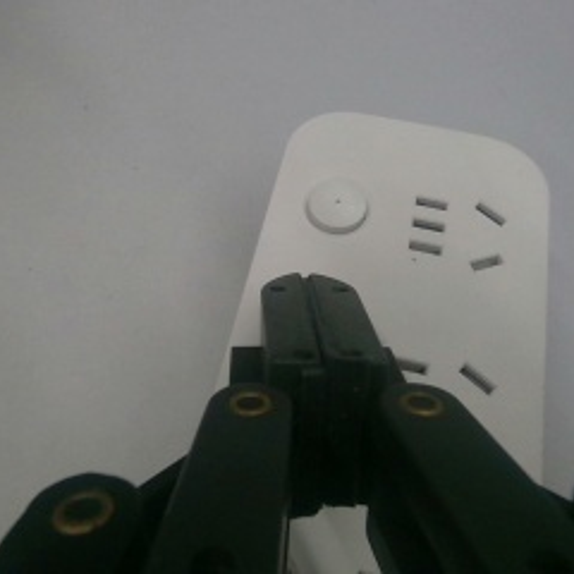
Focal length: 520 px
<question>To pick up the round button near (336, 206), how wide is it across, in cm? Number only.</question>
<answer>1.4</answer>
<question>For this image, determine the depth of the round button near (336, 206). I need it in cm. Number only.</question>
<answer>12.5</answer>
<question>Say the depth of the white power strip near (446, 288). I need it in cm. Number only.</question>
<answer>11.8</answer>
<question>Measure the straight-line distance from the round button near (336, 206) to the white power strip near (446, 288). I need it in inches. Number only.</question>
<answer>1.2</answer>
